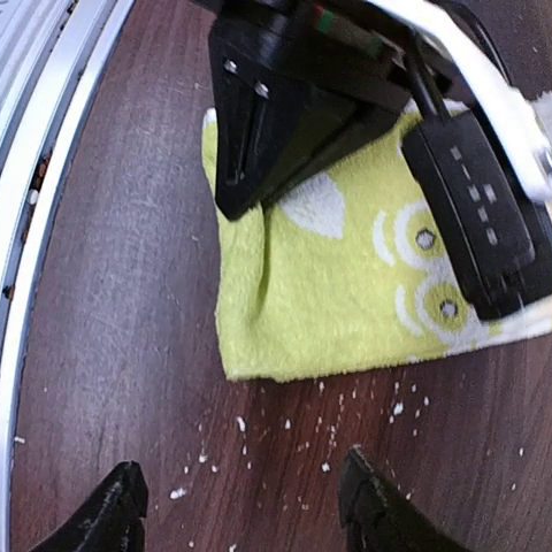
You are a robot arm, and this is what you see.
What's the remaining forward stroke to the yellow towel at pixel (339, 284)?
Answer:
Roughly 86 mm
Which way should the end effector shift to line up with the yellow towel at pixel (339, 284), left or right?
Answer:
Right
